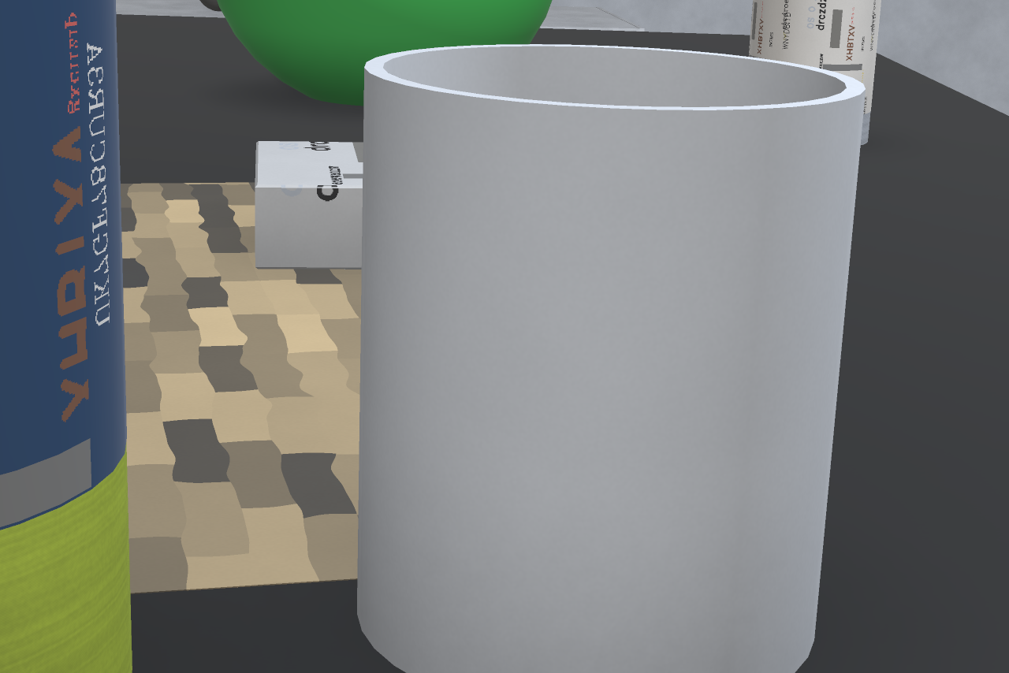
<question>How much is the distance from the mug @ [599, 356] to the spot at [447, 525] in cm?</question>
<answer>I'd say 3.9 cm.</answer>
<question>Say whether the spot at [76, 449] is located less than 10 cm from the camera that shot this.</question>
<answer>no</answer>
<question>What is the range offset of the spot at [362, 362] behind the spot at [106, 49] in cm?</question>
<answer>Roughly 4.8 cm farther from the camera.</answer>
